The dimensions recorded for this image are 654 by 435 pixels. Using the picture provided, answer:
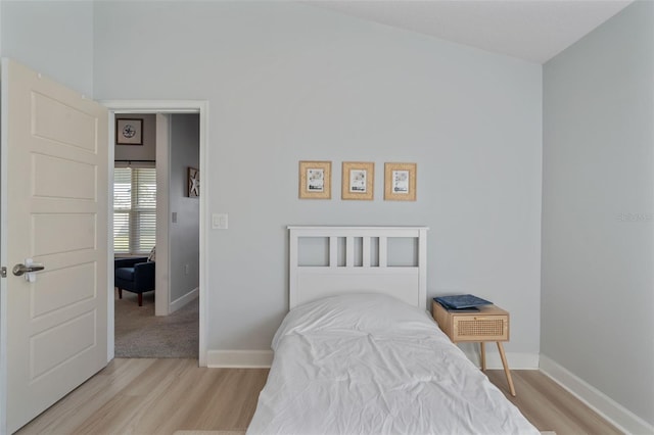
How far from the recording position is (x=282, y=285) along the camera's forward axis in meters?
2.51

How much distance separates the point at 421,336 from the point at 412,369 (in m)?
0.42

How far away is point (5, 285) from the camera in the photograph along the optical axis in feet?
5.61

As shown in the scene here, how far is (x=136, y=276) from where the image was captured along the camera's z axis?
159 inches

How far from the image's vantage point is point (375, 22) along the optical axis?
2.50 metres

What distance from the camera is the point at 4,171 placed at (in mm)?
1704

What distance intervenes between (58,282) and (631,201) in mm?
3527

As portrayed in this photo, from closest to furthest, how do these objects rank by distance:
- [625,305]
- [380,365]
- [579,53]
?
[380,365] → [625,305] → [579,53]

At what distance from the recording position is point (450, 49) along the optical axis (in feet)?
8.26

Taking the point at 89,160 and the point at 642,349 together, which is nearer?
the point at 642,349

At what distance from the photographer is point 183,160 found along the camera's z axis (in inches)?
163

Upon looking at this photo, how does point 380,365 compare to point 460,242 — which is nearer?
point 380,365

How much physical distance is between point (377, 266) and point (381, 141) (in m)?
0.99

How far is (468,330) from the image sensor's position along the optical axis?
217 centimetres

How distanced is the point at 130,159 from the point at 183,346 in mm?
3319

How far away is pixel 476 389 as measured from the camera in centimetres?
134

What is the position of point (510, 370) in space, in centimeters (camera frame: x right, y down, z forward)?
(145, 121, 251)

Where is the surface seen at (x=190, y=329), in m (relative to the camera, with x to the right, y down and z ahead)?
(-1.42, 1.16, 3.30)

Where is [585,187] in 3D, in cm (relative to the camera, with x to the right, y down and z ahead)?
(173, -20, 214)

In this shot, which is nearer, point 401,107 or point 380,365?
point 380,365

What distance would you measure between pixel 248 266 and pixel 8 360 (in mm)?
1413

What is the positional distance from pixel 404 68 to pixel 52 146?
2499 mm

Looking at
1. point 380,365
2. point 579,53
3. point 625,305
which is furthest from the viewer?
point 579,53
